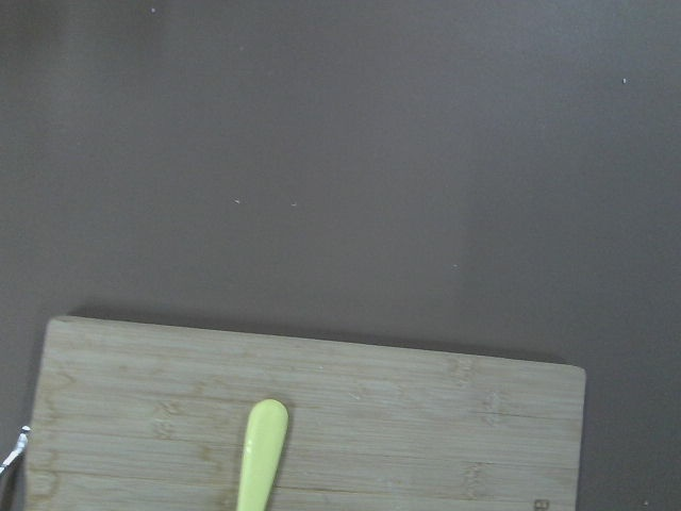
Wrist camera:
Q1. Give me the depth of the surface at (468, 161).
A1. 34.0 centimeters.

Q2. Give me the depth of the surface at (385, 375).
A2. 31.3 centimeters.

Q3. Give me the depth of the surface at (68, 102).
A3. 30.5 centimeters.

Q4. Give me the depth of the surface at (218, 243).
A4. 31.2 centimeters.

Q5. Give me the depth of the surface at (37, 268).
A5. 29.6 centimeters.

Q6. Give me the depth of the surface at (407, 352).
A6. 31.7 centimeters.

